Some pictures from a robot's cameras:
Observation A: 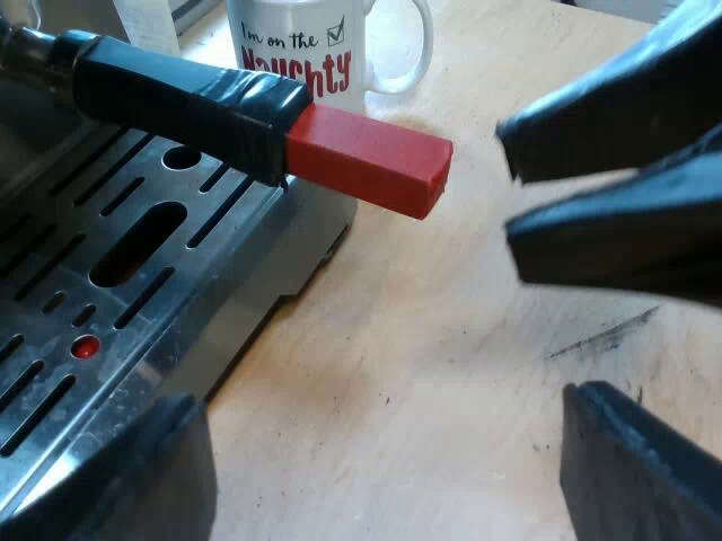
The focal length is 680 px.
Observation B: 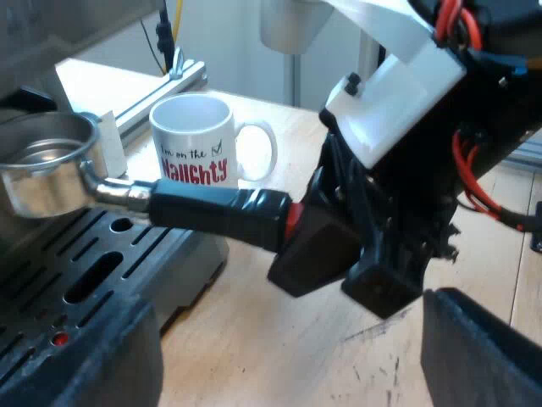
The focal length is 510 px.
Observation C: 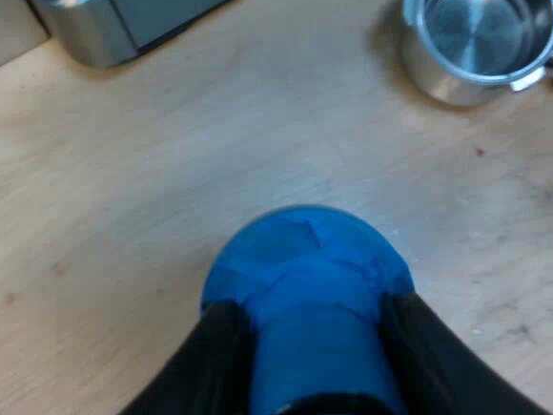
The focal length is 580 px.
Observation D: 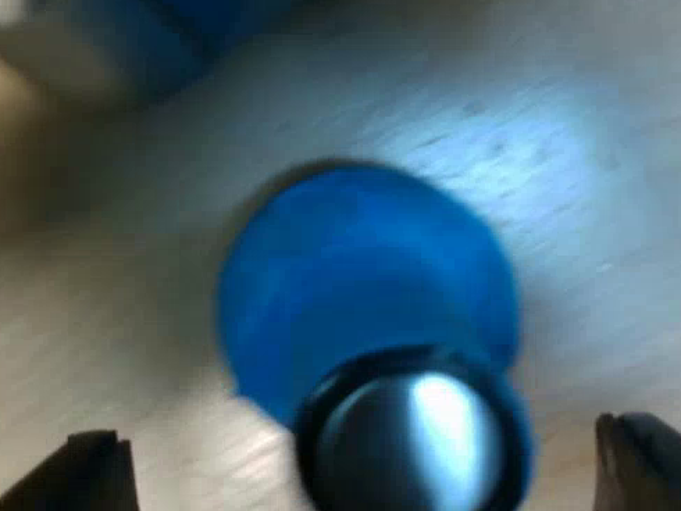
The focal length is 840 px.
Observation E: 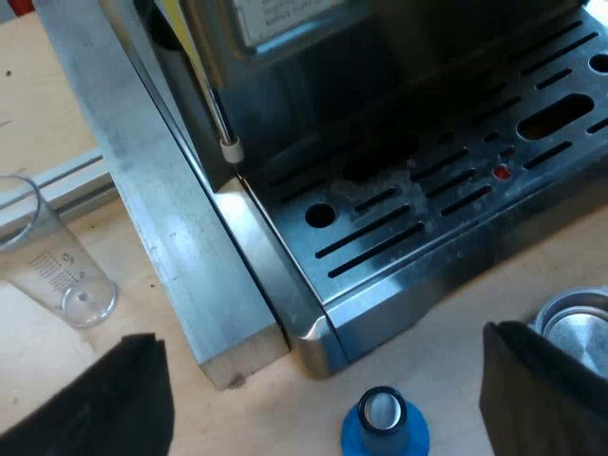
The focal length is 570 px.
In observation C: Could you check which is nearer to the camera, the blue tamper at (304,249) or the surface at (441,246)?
The blue tamper at (304,249)

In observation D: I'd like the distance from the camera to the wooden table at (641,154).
Around 146 millimeters

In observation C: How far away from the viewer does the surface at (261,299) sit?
Around 115 millimeters

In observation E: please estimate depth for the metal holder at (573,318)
Around 341 millimeters

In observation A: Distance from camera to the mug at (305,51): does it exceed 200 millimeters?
Yes

